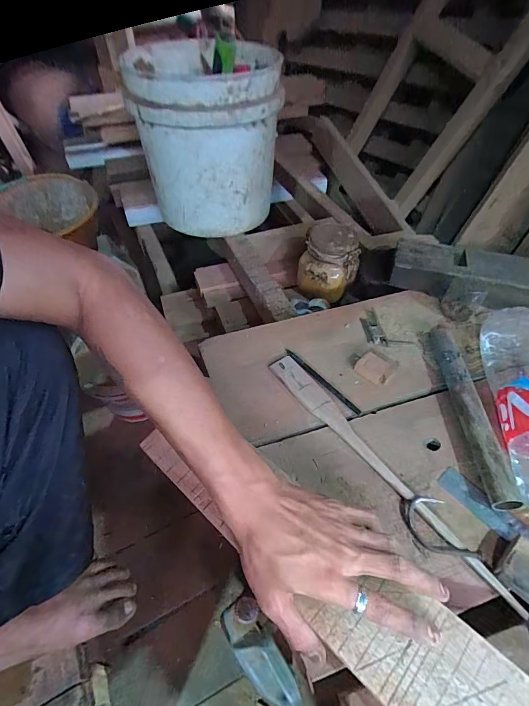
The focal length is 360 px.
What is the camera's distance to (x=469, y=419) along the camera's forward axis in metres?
0.43

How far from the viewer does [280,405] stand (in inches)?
18.46

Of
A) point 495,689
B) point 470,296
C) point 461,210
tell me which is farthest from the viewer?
point 461,210

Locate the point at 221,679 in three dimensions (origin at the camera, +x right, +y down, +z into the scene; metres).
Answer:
(-0.096, 0.731, 0.802)

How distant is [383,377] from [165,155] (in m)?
0.57

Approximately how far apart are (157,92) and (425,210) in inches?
31.13

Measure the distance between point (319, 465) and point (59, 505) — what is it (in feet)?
0.92

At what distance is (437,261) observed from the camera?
589 millimetres

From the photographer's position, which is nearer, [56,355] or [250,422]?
[56,355]

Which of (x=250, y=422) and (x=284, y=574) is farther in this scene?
(x=250, y=422)

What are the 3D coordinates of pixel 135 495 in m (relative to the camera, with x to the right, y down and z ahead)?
(-0.392, 0.432, 1.081)

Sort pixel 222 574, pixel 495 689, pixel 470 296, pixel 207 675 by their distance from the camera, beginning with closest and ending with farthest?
1. pixel 495 689
2. pixel 470 296
3. pixel 207 675
4. pixel 222 574

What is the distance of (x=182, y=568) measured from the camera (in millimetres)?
963

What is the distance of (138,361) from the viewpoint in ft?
0.97

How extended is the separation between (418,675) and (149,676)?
32.40 inches

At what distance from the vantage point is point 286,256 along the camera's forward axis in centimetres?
80.6

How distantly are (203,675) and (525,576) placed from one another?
2.635 feet

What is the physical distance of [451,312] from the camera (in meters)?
0.58

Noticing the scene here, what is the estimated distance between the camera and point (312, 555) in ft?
0.94

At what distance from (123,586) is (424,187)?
1.11 metres

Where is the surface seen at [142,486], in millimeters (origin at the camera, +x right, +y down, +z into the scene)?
(-373, 409, 1095)

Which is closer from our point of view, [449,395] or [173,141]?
[449,395]

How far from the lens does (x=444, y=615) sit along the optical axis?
289 millimetres
